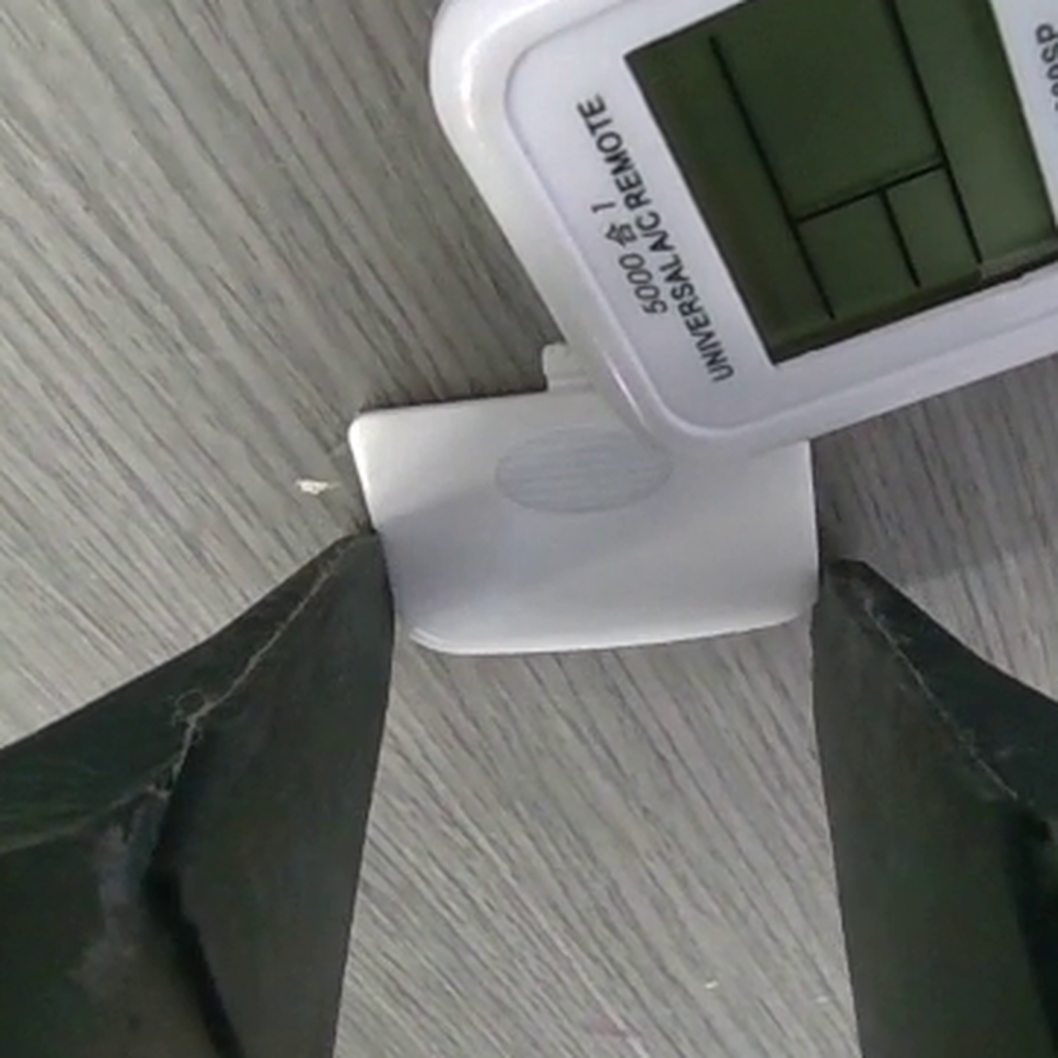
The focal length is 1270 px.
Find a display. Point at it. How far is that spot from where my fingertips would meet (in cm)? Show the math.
Where the fingertips would meet: at (600, 571), depth ≈ 14.9 cm
Display: at (831, 94), depth ≈ 9.4 cm
Forward = object depth - fingertip depth = 9.4 - 14.9 = -5.5 cm
Right of the fingertips ≈ 1.8 cm
Down from the fingertips ≈ -4.2 cm
Distance = √(forward² + right² + down²) = √((-5.5)² + 1.8² + (-4.2)²) = 7.2 cm
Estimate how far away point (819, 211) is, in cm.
9.9
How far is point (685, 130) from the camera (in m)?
0.095
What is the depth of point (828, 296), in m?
0.104
